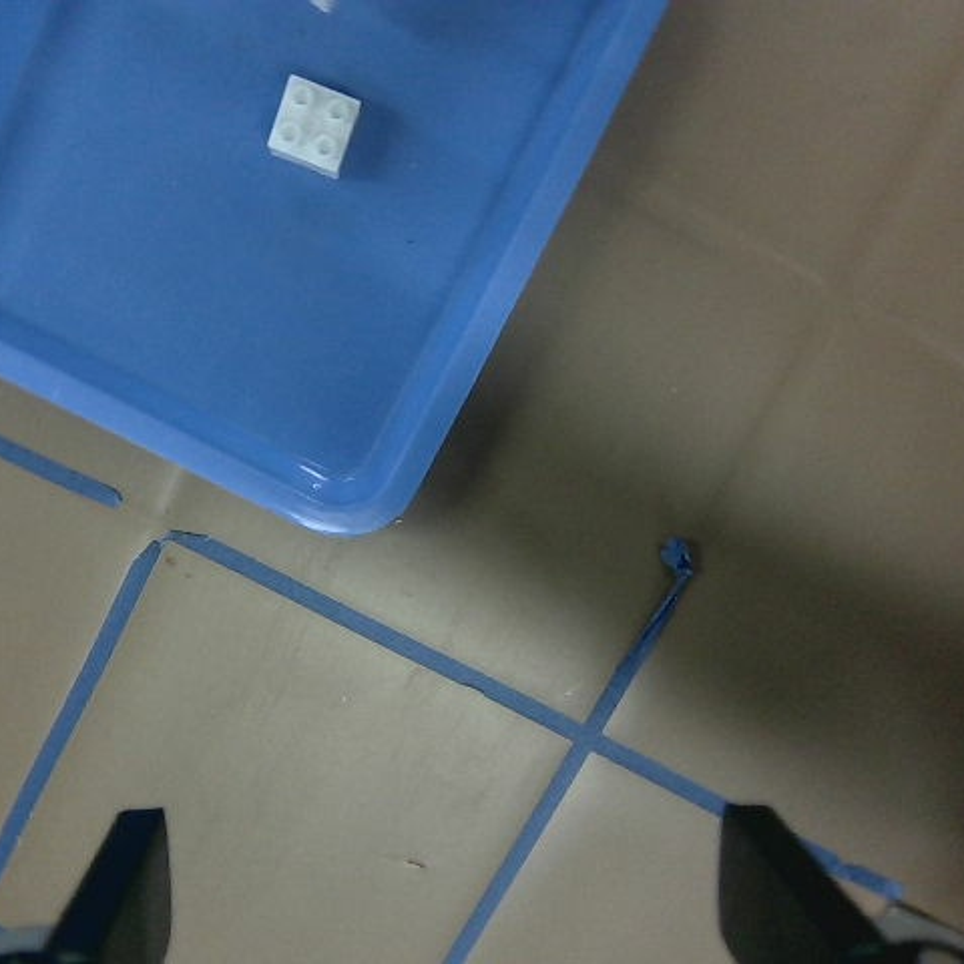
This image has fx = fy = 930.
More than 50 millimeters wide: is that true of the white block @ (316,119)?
No

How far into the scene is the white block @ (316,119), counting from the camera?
403 millimeters

